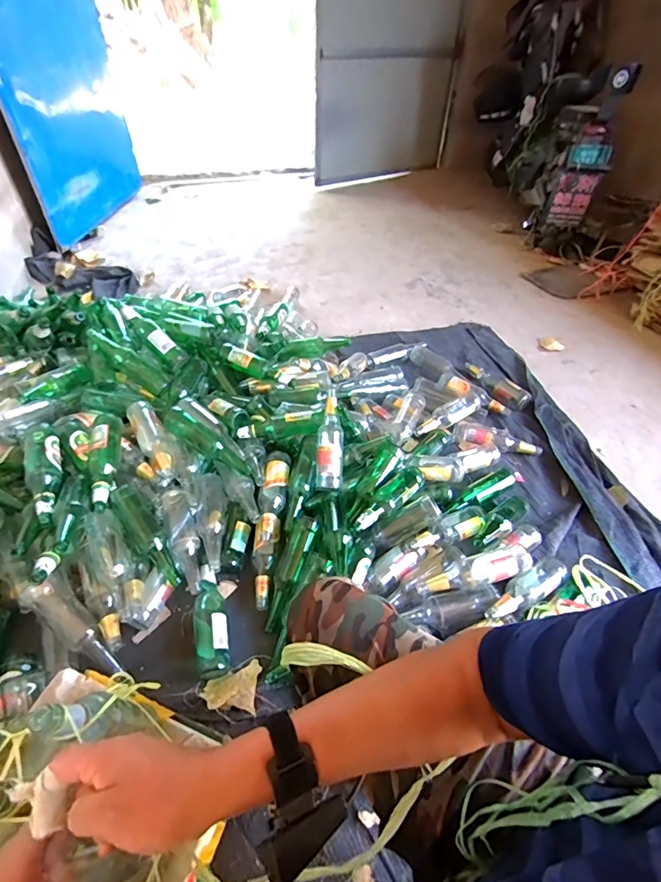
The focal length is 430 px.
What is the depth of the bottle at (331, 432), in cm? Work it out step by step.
Endpoints: (332, 386), (328, 491)
True size ≈ 27.6 cm
Size in the image = sqrt((332 - 328)^2 + (491 - 386)^2) = 105 px
Depth = focal length * true size / size in the image = 430 * 27.6 / 105 = 113.0 cm
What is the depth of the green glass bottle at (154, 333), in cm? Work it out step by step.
Endpoints: (121, 305), (181, 365)
True size ≈ 25.6 cm
Size in the image = sqrt((181 - 121)^2 + (365 - 305)^2) = 85 px
Depth = focal length * true size / size in the image = 430 * 25.6 / 85 = 129.5 cm
